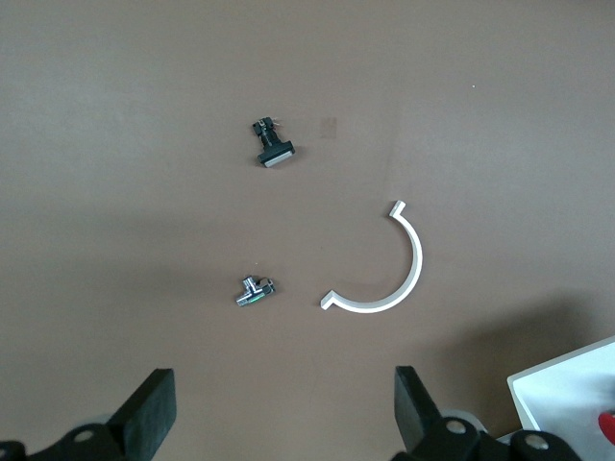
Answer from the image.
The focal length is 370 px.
- Estimate the distance from the camera to the point at (592, 173). In cm, please. Roughly is fine.
- 55 centimeters
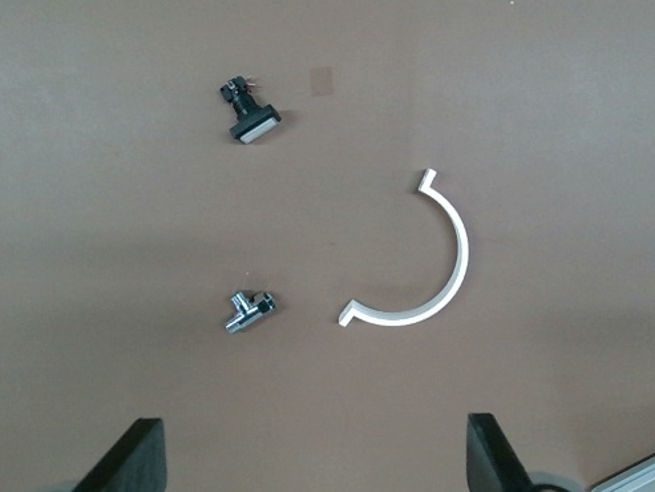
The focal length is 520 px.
- Estimate the distance from the camera to the point at (530, 72). In cm, please. Roughly is fine.
- 53 centimeters
